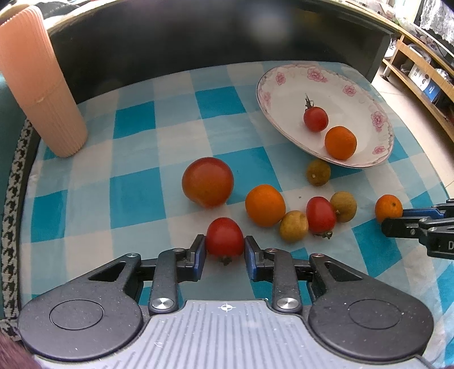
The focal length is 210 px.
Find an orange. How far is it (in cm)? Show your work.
Location: (264, 204)
Endpoints: (252, 188), (277, 222)
Size in the image = sqrt((277 - 252)**2 + (222 - 188)**2) = 42 px
Actual size ~ 3.5 cm
Distance from the camera = focal length * actual size / size in the image = 210 * 3.5 / 42 = 17.5 cm
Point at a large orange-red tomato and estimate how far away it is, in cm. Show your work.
Location: (207, 181)
Endpoints: (186, 168), (230, 194)
Size in the image = sqrt((230 - 186)**2 + (194 - 168)**2) = 51 px
Actual size ~ 4.1 cm
Distance from the camera = focal length * actual size / size in the image = 210 * 4.1 / 51 = 16.9 cm
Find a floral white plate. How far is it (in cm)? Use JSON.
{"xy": [283, 87], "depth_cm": 25.6}
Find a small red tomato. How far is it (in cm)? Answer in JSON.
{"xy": [320, 214], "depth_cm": 16.9}
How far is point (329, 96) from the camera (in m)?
0.260
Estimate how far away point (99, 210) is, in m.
0.184
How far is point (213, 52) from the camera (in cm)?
26.5
